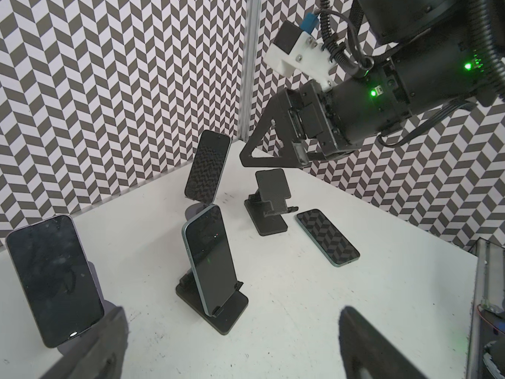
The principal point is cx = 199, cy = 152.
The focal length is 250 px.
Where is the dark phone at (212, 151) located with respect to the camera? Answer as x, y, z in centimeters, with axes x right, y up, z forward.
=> [-2.9, 4.7, 54.3]
